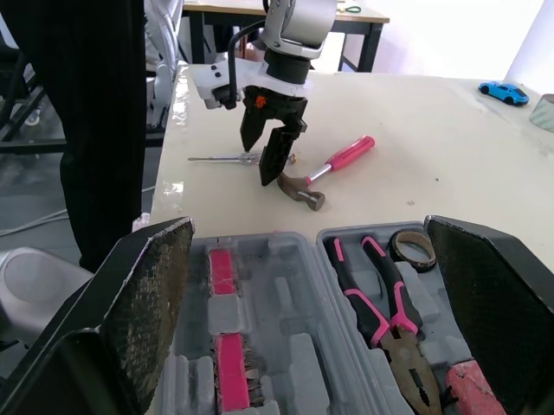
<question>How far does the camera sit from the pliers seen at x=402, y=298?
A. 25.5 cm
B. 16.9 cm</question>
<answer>A. 25.5 cm</answer>
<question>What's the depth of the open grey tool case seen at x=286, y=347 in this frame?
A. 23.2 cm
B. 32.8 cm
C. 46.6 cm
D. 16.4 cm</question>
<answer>A. 23.2 cm</answer>
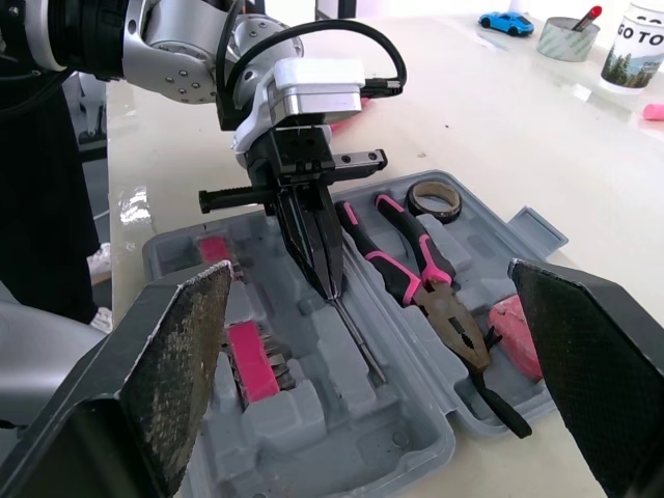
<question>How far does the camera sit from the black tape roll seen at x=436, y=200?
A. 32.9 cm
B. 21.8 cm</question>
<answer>A. 32.9 cm</answer>
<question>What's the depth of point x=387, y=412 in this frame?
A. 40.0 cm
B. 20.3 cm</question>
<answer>B. 20.3 cm</answer>
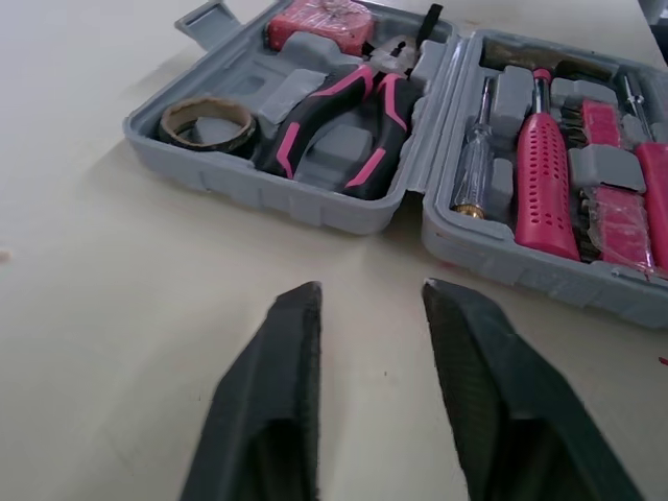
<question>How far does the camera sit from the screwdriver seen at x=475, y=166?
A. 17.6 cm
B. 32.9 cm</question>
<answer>A. 17.6 cm</answer>
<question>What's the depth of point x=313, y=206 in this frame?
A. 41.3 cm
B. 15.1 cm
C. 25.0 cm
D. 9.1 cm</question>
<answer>B. 15.1 cm</answer>
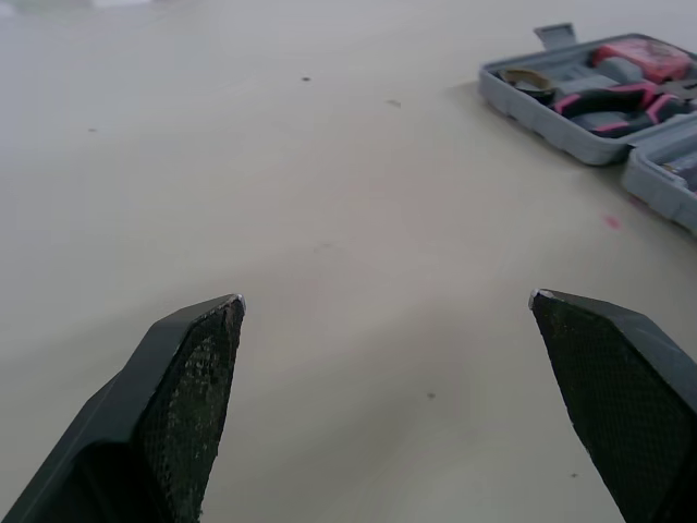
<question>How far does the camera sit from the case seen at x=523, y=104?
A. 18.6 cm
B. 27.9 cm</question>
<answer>B. 27.9 cm</answer>
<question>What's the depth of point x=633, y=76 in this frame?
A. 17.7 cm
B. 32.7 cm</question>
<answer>B. 32.7 cm</answer>
